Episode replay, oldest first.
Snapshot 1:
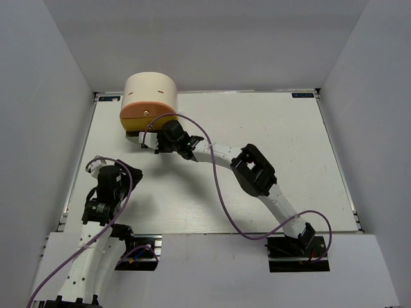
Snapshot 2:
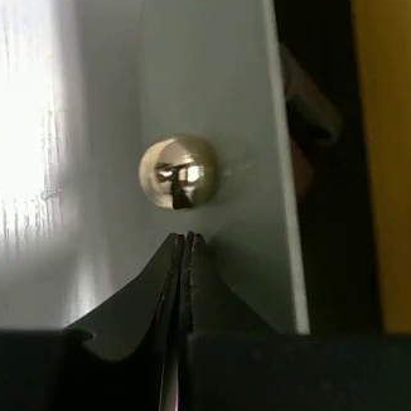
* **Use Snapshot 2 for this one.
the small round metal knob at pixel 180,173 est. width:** 2 cm
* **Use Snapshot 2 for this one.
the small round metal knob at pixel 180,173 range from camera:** 13 cm
